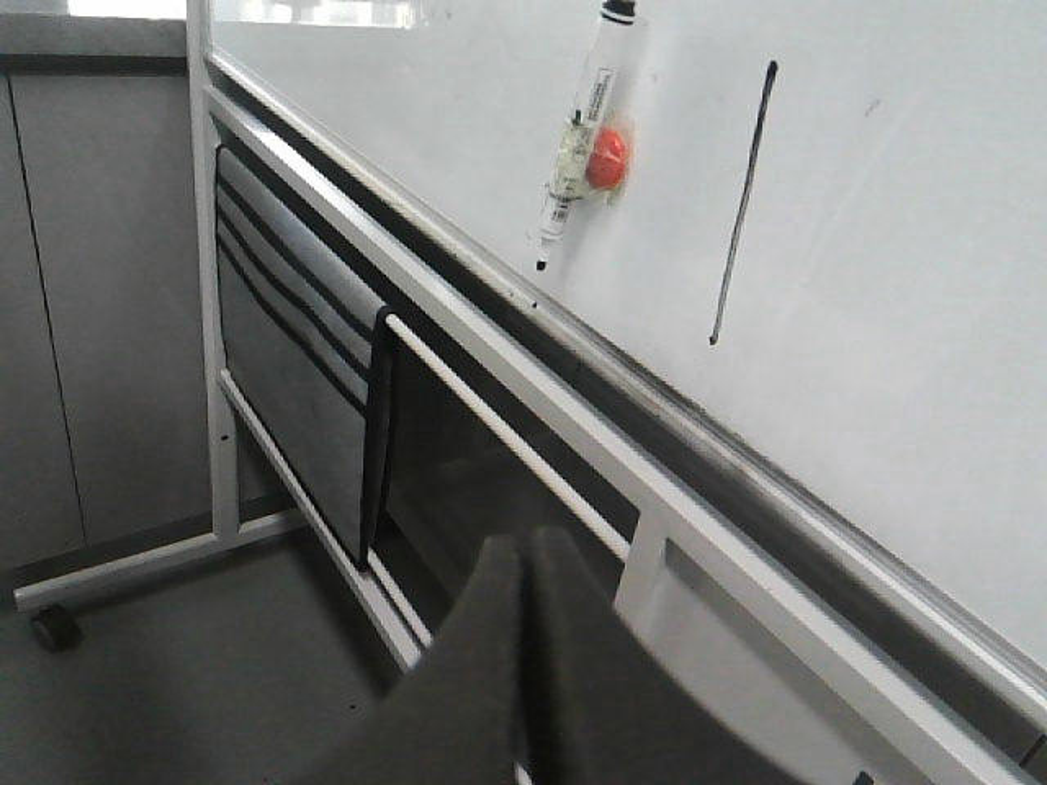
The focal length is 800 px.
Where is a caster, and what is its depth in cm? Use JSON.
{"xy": [58, 625], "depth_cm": 119.0}
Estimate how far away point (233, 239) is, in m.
0.917
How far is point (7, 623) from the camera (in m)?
1.211
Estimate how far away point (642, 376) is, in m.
0.403
